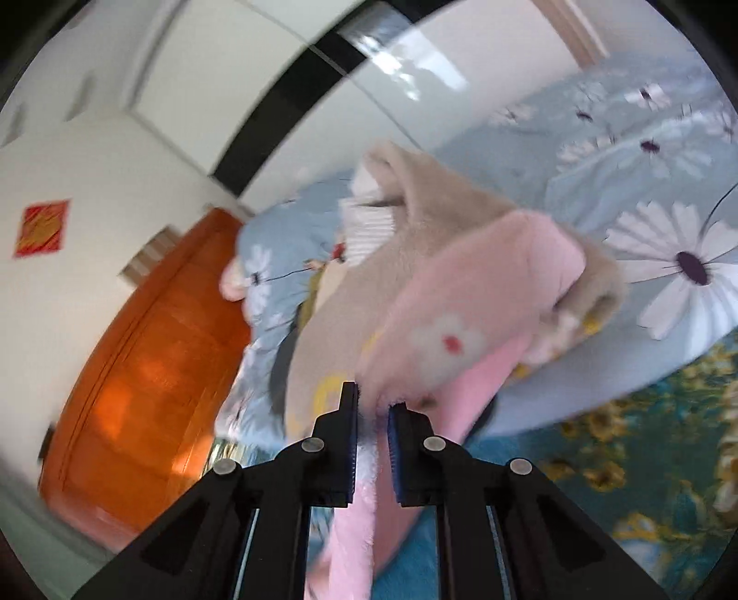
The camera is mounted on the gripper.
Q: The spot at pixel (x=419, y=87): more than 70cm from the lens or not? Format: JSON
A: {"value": true}
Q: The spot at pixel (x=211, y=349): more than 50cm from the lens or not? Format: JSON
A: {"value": true}
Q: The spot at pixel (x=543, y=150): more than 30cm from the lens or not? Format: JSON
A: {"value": true}
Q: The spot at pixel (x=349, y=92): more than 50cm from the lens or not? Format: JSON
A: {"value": true}
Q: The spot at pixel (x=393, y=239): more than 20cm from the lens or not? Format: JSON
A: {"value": true}
